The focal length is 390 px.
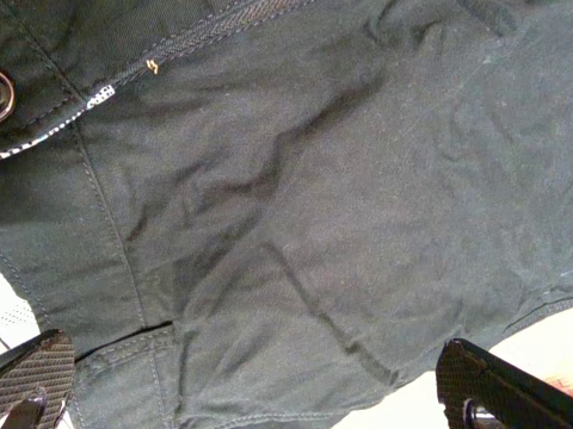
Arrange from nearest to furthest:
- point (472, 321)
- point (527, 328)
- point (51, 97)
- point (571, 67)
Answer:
point (51, 97)
point (571, 67)
point (472, 321)
point (527, 328)

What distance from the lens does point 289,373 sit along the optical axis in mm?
228

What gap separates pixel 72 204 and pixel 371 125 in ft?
0.417

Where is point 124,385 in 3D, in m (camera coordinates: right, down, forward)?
(-0.079, 0.083, 0.182)

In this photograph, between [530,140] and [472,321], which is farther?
[472,321]

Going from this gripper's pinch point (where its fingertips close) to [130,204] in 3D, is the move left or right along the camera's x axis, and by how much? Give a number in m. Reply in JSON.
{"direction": "left", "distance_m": 0.052}

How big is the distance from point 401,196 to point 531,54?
9.2cm

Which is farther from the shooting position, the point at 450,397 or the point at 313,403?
the point at 313,403

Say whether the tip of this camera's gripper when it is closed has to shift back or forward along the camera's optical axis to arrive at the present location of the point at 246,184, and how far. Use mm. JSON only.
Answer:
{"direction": "forward", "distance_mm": 67}

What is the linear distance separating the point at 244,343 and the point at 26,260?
0.111m

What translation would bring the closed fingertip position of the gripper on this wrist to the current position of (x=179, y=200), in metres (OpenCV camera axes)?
(-0.035, -0.039, 0.057)

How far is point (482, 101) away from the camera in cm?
19.7

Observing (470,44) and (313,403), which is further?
(313,403)

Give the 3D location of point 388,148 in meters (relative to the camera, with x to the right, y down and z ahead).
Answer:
(0.047, -0.031, 0.185)

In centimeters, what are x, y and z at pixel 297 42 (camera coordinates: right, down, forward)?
(0.4, -6.4, 14.5)

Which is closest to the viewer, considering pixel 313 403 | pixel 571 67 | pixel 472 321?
pixel 571 67

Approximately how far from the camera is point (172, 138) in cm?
14.0

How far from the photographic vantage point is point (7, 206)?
0.126 m

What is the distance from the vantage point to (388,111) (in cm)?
17.6

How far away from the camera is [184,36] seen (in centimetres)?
12.7

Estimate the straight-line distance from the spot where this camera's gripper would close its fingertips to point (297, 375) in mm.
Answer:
152

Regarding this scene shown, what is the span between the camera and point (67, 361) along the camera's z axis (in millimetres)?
91

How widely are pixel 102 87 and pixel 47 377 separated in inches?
3.39

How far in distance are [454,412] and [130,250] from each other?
12.3 cm

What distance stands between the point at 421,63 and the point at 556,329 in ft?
0.993

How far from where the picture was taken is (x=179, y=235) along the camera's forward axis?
0.159 metres

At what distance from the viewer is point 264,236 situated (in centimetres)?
17.7
